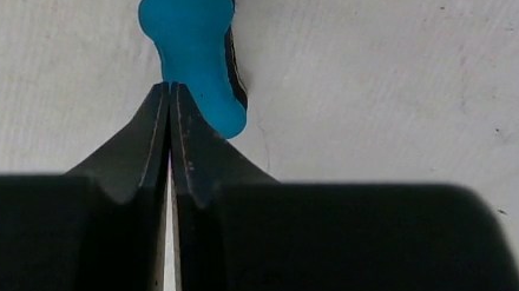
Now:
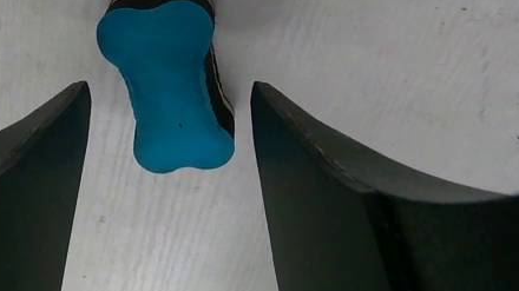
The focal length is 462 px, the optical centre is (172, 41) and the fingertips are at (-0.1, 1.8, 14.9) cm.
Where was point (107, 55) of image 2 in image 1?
[146, 30]
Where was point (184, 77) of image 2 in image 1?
[207, 51]
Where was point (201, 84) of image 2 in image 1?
[220, 57]
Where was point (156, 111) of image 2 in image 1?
[182, 81]
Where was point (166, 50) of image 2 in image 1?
[194, 26]
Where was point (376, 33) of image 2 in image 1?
[369, 27]
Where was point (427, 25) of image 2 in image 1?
[412, 21]
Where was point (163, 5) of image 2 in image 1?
out of view
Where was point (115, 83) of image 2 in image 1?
[147, 60]
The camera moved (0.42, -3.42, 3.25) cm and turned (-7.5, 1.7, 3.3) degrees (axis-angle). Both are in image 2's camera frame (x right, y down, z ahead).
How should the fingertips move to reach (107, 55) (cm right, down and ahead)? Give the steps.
Same point in image 1: (146, 30)
Lens distortion: small
Without the rotation = (146, 30) rotated by (7.5, -1.7, -3.3) degrees = (129, -29)
Shift in y = -29 - 55 = -84 px
Pixels from centre = -29 - 41 = -70 px
Depth = (focal length · move down - pixels from centre · move ahead) / shift = (462 · (-3.42) - (-70) · 3.25) / (-84) = (-1580.04 - (-227.5)) / (-84) = -1352.54 / (-84) = 16.1 cm
Right of the camera = (x - centre x) · depth / focal length = (107 - 172) · 16.1 / 462 = -2.3 cm
Down from the camera = (y - centre y) · depth / focal length = (55 - 41) · 16.1 / 462 = 0.5 cm
Offset = (right, down, depth) - fingertips = (-2.3, 0.5, 16.1) - (-0.1, 1.8, 14.9) = (-2.2, -1.3, 1.2) cm
Would the fingertips close on that exact spot? no
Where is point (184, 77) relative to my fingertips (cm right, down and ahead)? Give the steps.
Same point in image 1: (207, 51)
Lens distortion: small
Without the rotation = (207, 51) rotated by (7.5, -1.7, -3.3) degrees = (192, -11)
Shift in y = -11 - 77 = -88 px
Pixels from centre = -11 - 41 = -52 px
Depth = (focal length · move down - pixels from centre · move ahead) / shift = (462 · (-3.42) - (-52) · 3.25) / (-88) = (-1580.04 - (-169)) / (-88) = -1411.04 / (-88) = 16.0 cm
Right of the camera = (x - centre x) · depth / focal length = (184 - 172) · 16.0 / 462 = 0.4 cm
Down from the camera = (y - centre y) · depth / focal length = (77 - 41) · 16.0 / 462 = 1.2 cm
Offset = (right, down, depth) - fingertips = (0.4, 1.2, 16.0) - (-0.1, 1.8, 14.9) = (0.5, -0.6, 1.1) cm
Would the fingertips close on that exact spot? maybe
